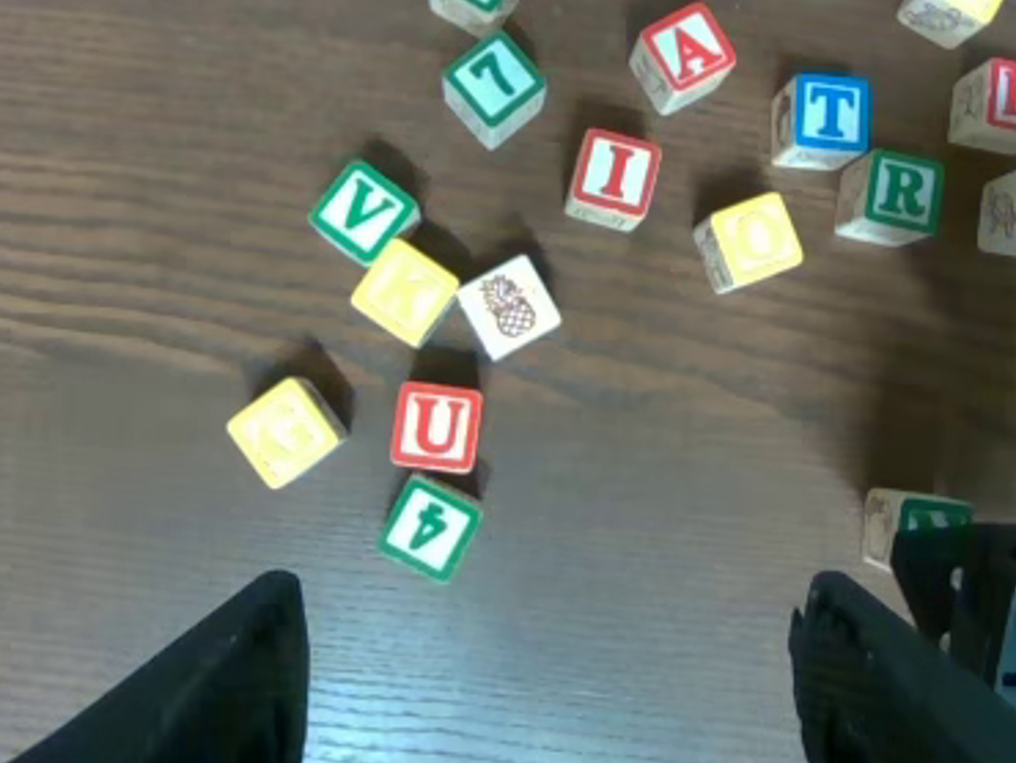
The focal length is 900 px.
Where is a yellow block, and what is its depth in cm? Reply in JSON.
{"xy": [407, 289], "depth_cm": 33.2}
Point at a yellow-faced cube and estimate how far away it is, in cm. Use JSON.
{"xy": [284, 429], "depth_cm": 32.5}
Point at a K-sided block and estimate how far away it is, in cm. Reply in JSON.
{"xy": [1011, 91], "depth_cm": 35.9}
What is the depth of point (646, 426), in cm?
36.5
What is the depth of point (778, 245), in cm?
34.6
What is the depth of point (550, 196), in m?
0.37
